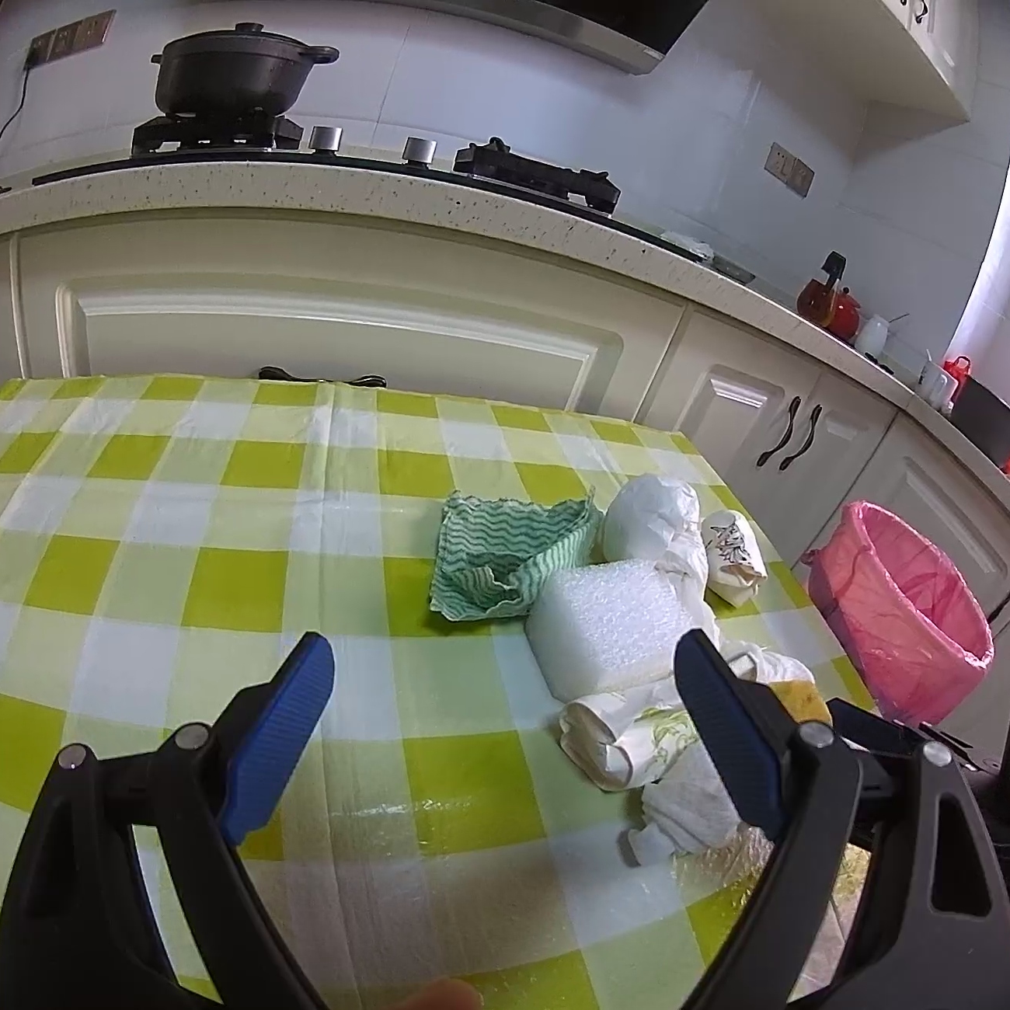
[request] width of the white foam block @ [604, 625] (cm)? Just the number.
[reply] 8.3
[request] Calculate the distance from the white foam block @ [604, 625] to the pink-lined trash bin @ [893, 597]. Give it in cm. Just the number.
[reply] 28.2
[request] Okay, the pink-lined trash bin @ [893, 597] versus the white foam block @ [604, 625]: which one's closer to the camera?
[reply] white foam block
